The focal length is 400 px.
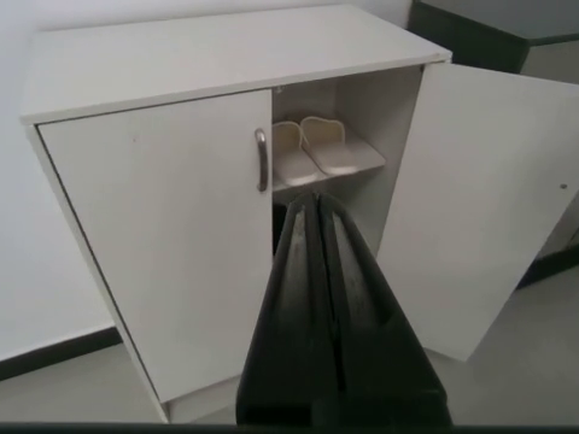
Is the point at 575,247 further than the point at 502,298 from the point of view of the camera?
Yes

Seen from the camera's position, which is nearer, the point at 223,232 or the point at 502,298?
the point at 223,232

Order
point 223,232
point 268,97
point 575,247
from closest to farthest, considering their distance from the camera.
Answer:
point 268,97 → point 223,232 → point 575,247

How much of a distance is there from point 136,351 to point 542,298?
4.364 ft

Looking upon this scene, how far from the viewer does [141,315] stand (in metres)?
0.619

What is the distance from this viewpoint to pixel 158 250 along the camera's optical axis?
55.5cm

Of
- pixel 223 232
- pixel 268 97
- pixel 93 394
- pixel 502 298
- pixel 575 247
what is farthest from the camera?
pixel 575 247

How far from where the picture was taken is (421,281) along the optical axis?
0.814 meters

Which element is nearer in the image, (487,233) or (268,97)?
(268,97)

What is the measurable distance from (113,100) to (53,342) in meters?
0.800

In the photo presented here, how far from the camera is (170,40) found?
561 millimetres

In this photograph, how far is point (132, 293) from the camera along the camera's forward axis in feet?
1.910

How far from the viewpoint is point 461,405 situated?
3.501 ft

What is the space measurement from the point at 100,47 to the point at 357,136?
47.9cm

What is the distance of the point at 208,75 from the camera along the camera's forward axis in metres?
0.477

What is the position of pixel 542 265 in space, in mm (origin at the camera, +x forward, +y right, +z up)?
(1332, 863, -167)

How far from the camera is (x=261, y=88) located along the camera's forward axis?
48.1cm

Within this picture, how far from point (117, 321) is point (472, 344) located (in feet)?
2.403

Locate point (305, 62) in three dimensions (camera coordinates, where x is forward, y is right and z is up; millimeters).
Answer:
(518, 21, 205)

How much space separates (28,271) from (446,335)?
915 millimetres

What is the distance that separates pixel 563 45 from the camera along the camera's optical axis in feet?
2.155

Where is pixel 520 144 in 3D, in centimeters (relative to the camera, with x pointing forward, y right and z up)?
(60.7, 35.8, 11.3)

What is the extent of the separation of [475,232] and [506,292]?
0.151 metres
